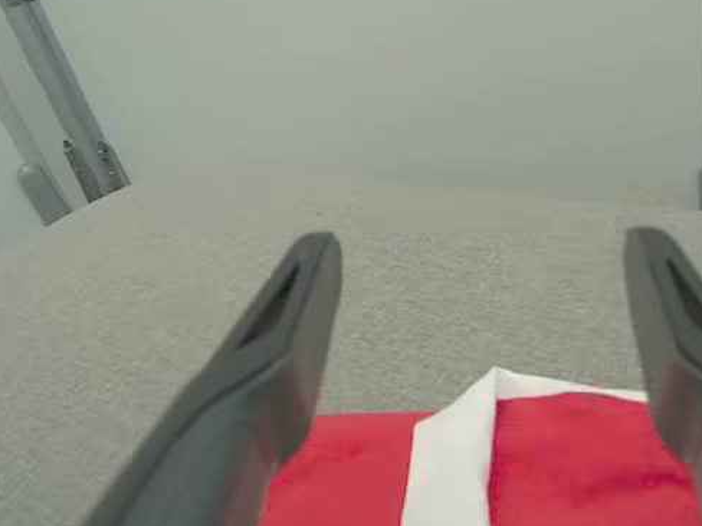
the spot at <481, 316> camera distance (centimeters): 35
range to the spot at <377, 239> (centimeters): 44
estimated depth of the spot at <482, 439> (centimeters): 22
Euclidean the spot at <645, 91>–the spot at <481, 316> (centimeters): 42
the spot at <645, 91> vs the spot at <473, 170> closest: spot at <645, 91>
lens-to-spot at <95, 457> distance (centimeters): 35
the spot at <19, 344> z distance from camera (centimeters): 46
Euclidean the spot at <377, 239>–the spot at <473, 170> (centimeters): 42
